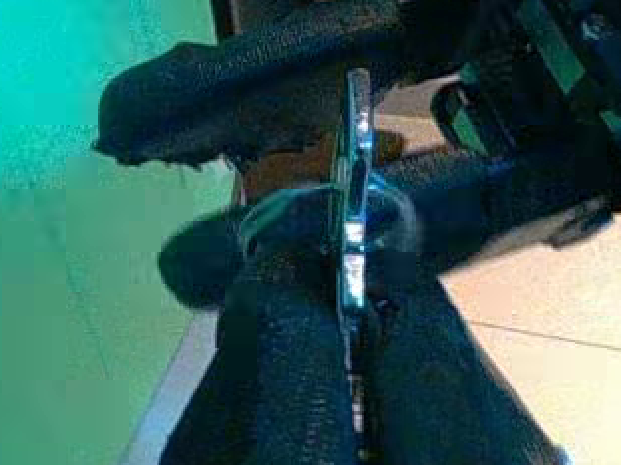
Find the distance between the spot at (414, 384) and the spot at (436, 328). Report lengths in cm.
About 0.8 cm apart.
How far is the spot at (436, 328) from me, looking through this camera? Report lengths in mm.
About 75 mm from the camera.
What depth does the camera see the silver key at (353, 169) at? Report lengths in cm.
The camera is 8.5 cm from the silver key at (353, 169).
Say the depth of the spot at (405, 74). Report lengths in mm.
Approximately 157 mm.
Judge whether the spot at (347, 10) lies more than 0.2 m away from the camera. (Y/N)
N
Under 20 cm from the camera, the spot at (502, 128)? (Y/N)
Y
